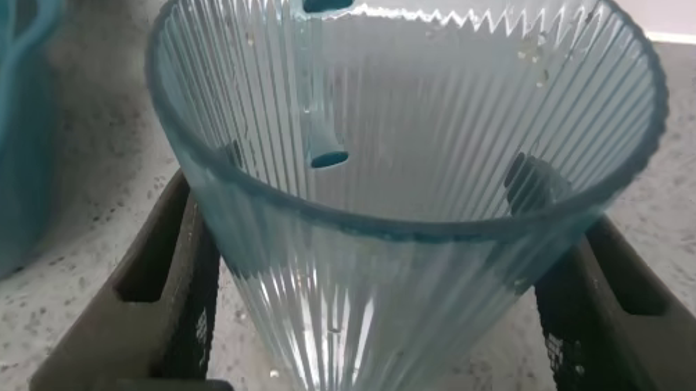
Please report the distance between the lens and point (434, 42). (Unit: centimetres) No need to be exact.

13 centimetres

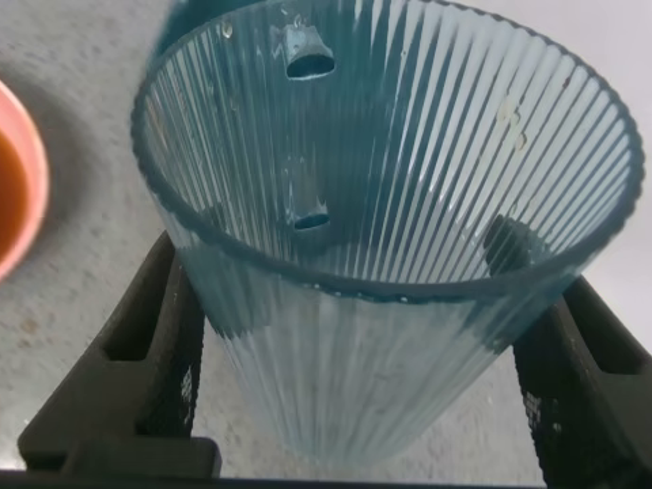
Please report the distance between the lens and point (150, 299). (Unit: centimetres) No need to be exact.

9 centimetres

